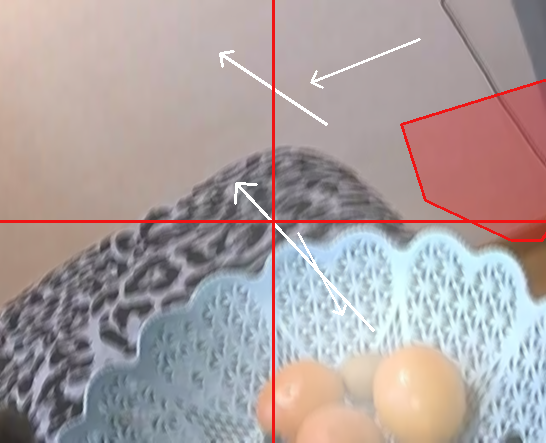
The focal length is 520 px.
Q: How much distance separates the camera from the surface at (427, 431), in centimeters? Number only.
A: 17.7
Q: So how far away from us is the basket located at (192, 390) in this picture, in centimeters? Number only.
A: 25.9
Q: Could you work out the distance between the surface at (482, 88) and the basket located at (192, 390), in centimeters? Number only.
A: 126.1
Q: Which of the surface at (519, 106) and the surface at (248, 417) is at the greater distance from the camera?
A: surface at (519, 106)
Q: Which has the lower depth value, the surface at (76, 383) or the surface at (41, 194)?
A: surface at (76, 383)
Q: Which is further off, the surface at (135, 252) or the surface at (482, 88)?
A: surface at (482, 88)
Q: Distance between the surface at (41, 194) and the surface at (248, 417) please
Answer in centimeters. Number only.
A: 127.5
